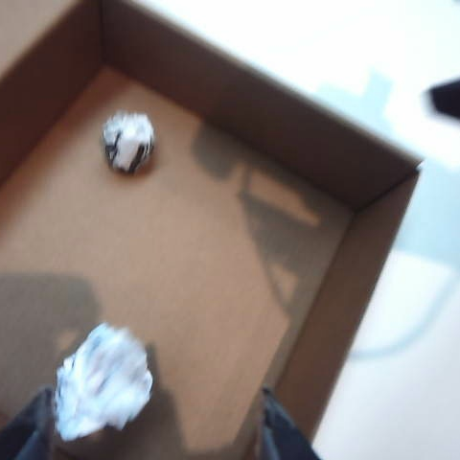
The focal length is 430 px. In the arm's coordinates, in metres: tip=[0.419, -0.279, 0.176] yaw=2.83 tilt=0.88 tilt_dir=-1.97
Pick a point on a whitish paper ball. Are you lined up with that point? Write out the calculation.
Whitish paper ball: at (127, 131)
Going straight down, the gripper lands at: (147, 402)
Gap right in the image ≈ -0.020 m
Gap up in the image ≈ 0.137 m
Image right, in the arm's axes = (cos(yaw), sin(yaw)) = (cos(2.83), sin(2.83)) = (-0.952, 0.307)
Image up, in the arm's axes = (-sin(yaw), cos(yaw)) = (-0.307, -0.952)
Move = gap right × image right + gap up × image up = -0.020 × (-0.952, 0.307) + 0.137 × (-0.307, -0.952) = (-0.023, -0.137) m
New position = tip + move = (0.419, -0.279) + (-0.023, -0.137) = (0.396, -0.416) m
Distance to move = √((-0.023)² + (-0.137)²) = 0.139 m
Lined up (within 0.02 m)? 0.139 ≥ 0.02, so no
